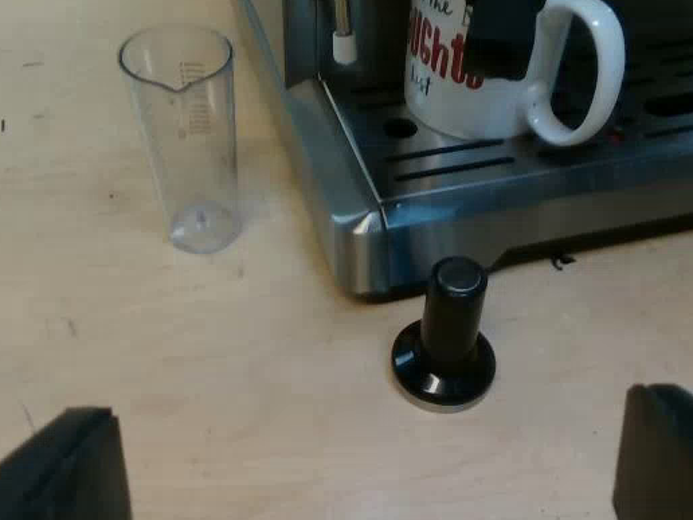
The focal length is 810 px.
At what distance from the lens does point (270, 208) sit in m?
0.468

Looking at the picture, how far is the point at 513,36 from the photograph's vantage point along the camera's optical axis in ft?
0.797

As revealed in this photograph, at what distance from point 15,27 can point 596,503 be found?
50.0cm

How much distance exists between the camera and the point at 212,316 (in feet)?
1.349

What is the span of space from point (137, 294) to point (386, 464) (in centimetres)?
15.7

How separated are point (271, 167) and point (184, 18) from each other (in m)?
0.183

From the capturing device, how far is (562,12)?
0.374 metres

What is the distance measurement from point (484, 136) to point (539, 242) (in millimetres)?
62

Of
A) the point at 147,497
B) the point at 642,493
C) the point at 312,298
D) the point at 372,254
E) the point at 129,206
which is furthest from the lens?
the point at 129,206

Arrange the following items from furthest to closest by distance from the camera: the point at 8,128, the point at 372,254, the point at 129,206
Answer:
the point at 8,128
the point at 129,206
the point at 372,254

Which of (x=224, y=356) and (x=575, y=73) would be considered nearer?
(x=224, y=356)

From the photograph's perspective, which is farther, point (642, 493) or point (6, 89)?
point (6, 89)

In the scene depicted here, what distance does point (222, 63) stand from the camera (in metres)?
0.386

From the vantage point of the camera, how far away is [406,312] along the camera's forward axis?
417mm

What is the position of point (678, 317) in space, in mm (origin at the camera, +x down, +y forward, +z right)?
(30, 421, 171)

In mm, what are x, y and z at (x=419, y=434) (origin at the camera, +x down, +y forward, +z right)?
(79, 367, 33)

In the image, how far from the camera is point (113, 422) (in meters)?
0.115

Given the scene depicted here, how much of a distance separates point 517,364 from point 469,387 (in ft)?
0.115

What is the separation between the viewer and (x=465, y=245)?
1.329ft

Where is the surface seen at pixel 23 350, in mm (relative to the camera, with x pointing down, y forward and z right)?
(43, 393, -155)

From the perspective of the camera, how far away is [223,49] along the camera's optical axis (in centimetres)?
38.2

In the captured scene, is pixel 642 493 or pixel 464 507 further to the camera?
pixel 464 507

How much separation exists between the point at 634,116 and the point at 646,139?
0.021 metres
